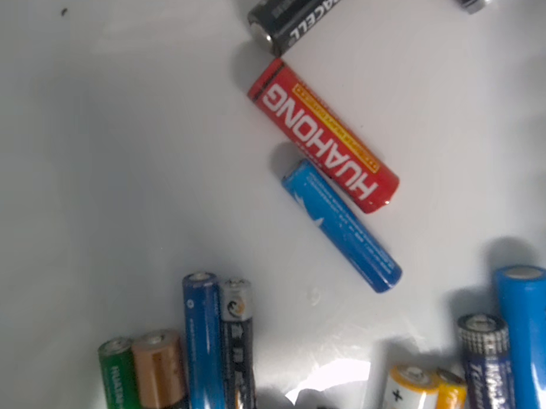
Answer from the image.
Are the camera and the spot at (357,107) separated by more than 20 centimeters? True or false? False.
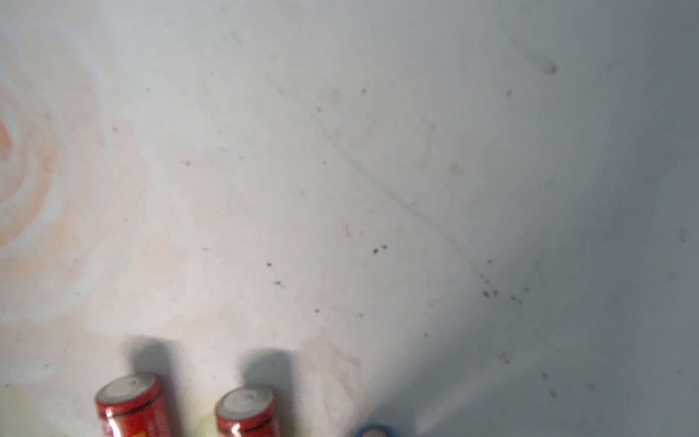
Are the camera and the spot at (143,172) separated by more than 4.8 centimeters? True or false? True.
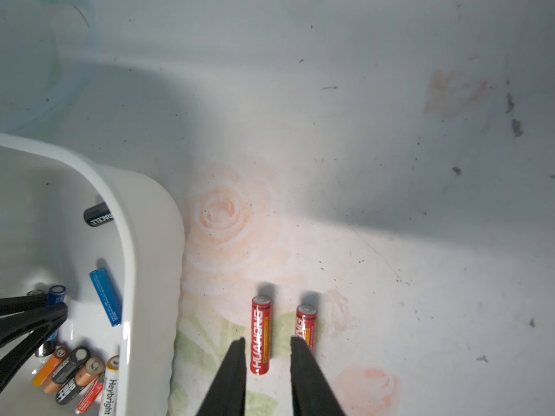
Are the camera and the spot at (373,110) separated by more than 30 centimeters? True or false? False.
